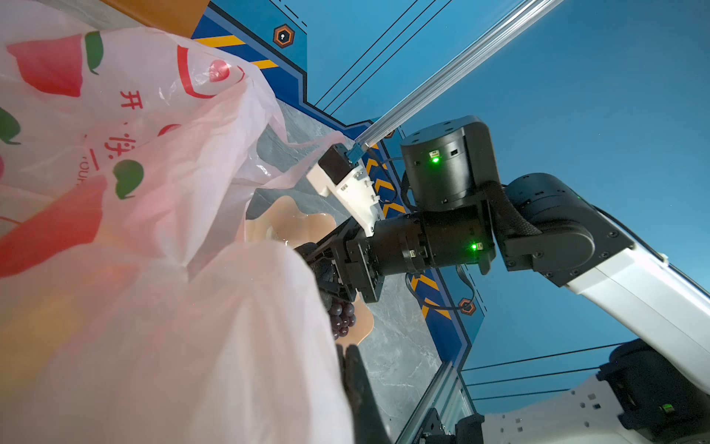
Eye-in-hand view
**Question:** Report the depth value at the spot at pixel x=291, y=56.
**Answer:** Approximately 55.4 cm

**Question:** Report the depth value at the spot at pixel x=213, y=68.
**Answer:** Approximately 21.0 cm

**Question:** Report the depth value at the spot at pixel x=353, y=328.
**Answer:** Approximately 39.4 cm

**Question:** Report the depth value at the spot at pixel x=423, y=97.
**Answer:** Approximately 79.2 cm

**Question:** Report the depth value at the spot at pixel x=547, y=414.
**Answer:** Approximately 32.5 cm

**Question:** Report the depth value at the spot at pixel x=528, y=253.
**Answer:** Approximately 19.5 cm

